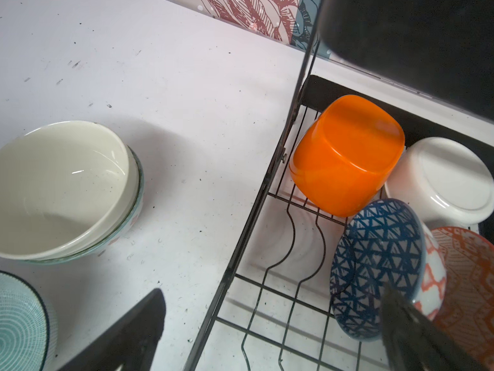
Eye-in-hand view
<question>Is the orange bowl @ column 346, row 156 closer to the image's right edge than to its left edge?</question>
<answer>yes</answer>
<question>After the wrist spins the camera 360 degrees about its viewing axis, where does the orange-red patterned bowl @ column 477, row 295 appear, right or left?</question>
<answer>right</answer>
<question>If the photo were flipped horizontally, which side would the white bowl @ column 447, row 182 be on, right or left?</question>
<answer>left</answer>
<question>Is the cream bowl @ column 51, row 185 more or less of a hazard to an arm working on the left side of the view than to one on the right?</question>
<answer>more</answer>
